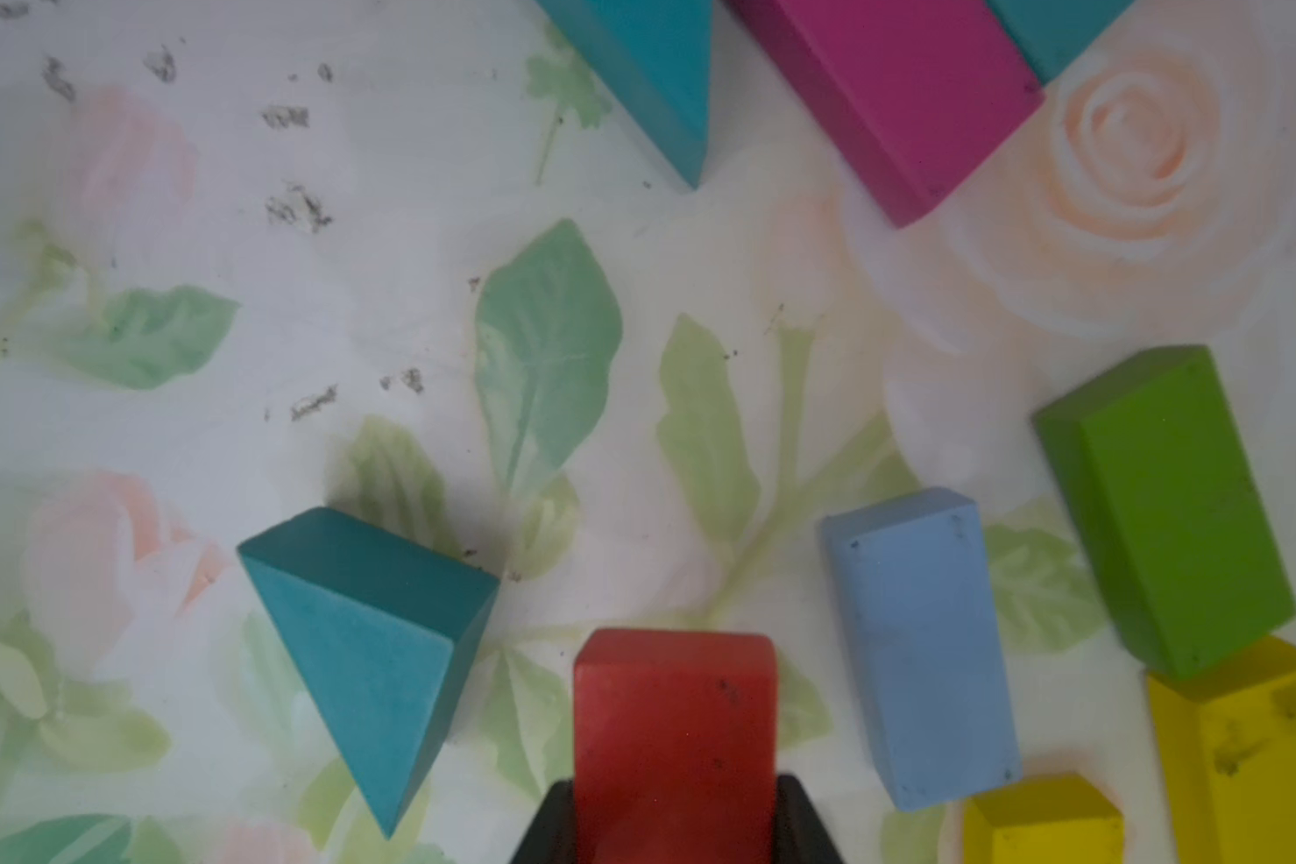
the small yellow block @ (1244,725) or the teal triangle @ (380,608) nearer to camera The teal triangle.
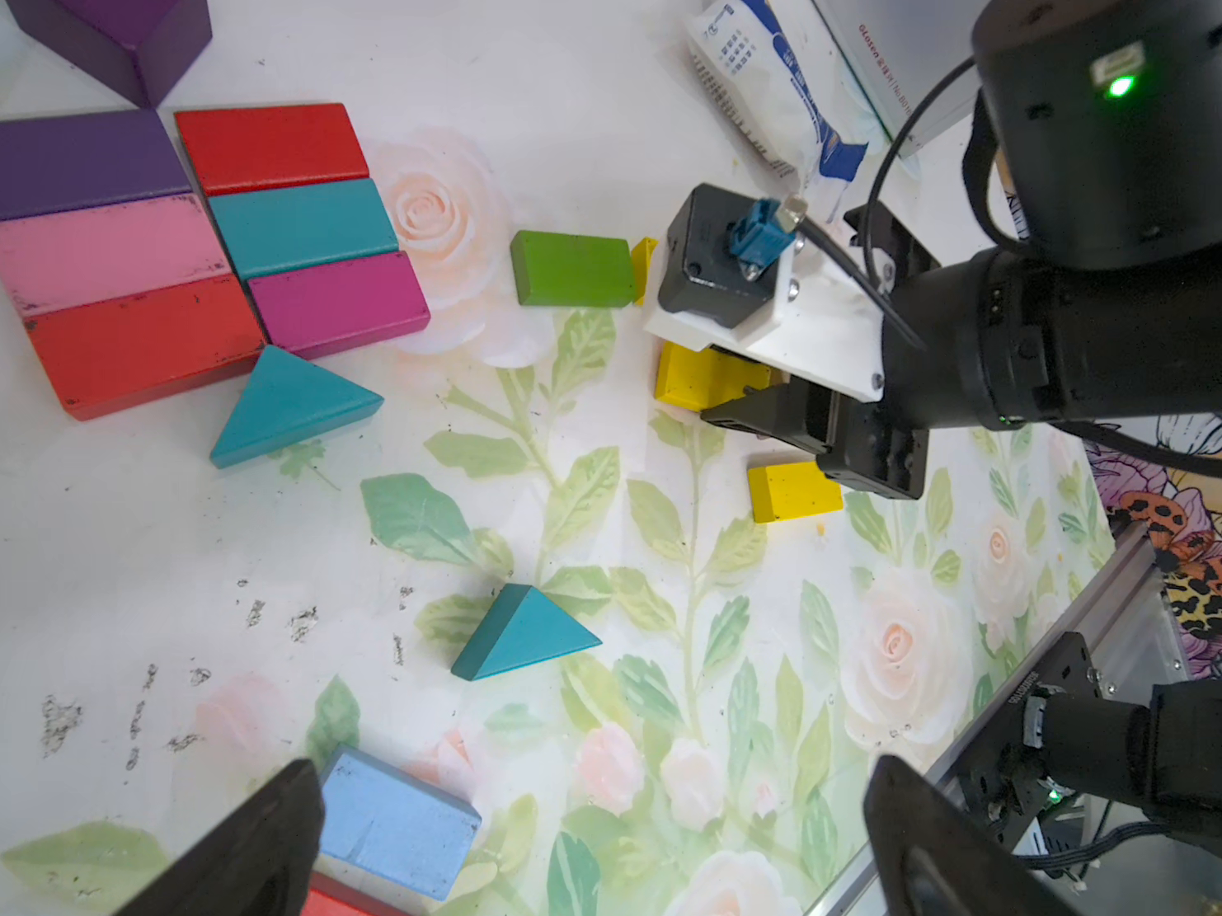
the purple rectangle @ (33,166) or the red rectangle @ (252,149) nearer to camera The purple rectangle.
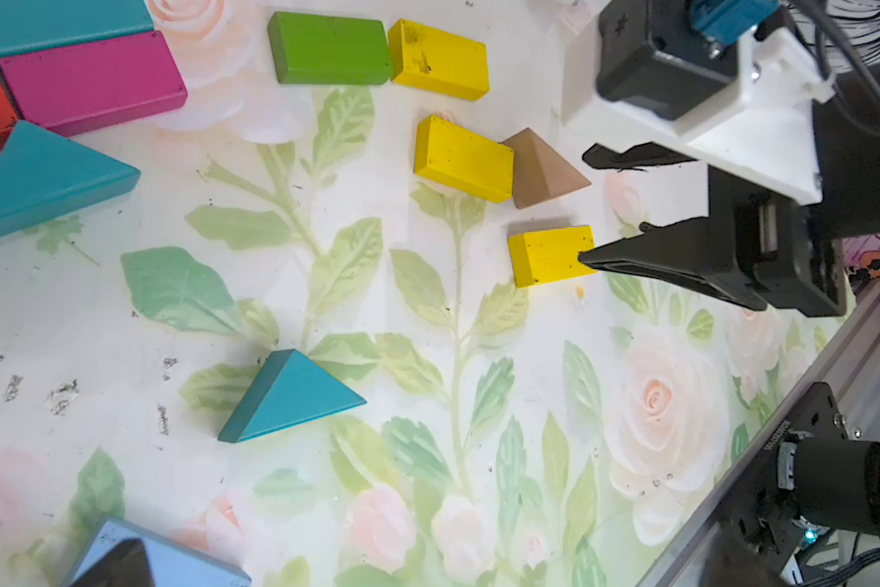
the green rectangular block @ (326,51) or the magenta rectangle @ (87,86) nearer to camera The magenta rectangle.
